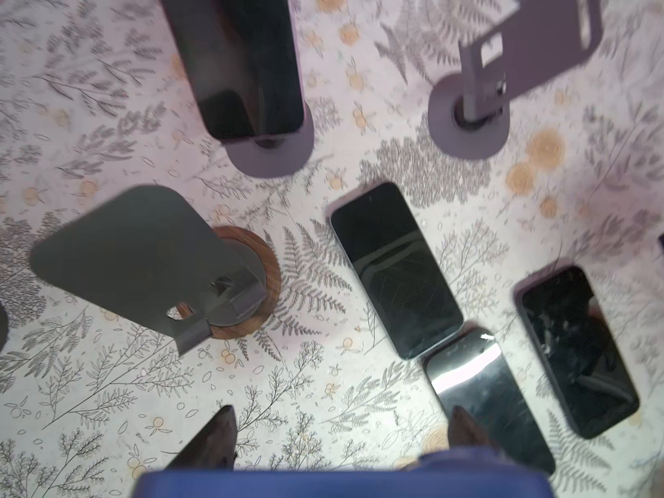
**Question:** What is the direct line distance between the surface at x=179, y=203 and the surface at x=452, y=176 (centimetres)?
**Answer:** The distance is about 23.7 cm.

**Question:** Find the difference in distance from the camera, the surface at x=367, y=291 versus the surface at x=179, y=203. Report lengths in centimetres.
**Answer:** About 12.1 cm.

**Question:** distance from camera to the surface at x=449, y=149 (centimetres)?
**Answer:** The camera is 27.2 cm from the surface at x=449, y=149.

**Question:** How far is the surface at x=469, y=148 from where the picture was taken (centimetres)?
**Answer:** 27.2 cm.

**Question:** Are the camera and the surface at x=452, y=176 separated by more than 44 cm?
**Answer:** nope

